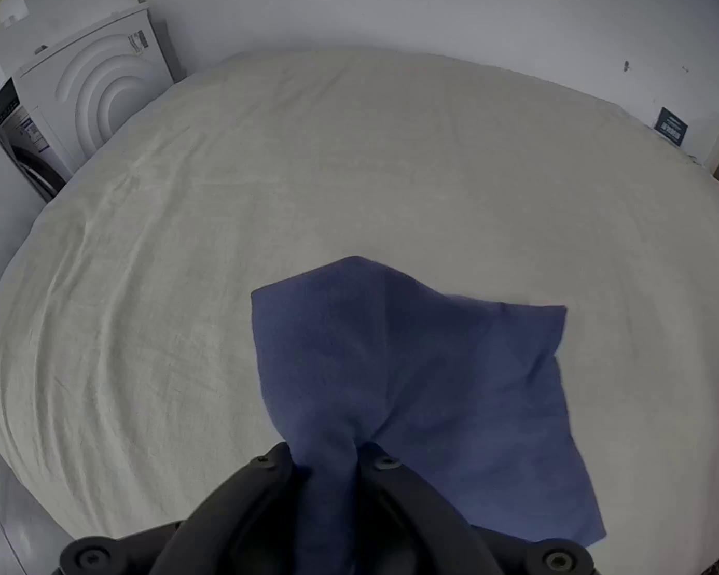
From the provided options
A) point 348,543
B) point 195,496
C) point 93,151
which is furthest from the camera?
point 93,151

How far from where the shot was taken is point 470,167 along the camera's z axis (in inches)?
12.64

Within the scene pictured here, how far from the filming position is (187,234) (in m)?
0.272

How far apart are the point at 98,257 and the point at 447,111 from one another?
1.766 ft

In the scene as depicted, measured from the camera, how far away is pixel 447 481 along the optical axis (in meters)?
0.152

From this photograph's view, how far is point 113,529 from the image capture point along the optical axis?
0.119 meters

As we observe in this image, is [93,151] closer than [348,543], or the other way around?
[348,543]

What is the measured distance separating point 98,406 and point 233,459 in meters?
0.142

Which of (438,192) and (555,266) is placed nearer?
(555,266)

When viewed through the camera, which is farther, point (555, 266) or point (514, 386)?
point (555, 266)

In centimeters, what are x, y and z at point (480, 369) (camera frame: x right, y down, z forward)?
(8.2, 5.3, 18.2)

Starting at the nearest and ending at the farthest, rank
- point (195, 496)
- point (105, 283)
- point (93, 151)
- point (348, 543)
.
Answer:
point (348, 543) → point (195, 496) → point (105, 283) → point (93, 151)

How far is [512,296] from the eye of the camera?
0.231 meters

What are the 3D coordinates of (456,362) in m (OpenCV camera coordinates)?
(0.064, 0.048, 0.181)

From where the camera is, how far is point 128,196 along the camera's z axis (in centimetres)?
32.3

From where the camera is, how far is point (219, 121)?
0.421m

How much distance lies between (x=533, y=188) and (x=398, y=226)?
0.189 metres

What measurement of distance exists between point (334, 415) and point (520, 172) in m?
0.364

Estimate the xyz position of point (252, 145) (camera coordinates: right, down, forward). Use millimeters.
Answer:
(-141, -198, 358)

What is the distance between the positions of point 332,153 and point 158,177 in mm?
250

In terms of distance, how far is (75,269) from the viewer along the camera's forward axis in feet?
0.837

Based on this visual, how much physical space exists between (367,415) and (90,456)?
25.1 cm

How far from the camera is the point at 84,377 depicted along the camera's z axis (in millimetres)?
184
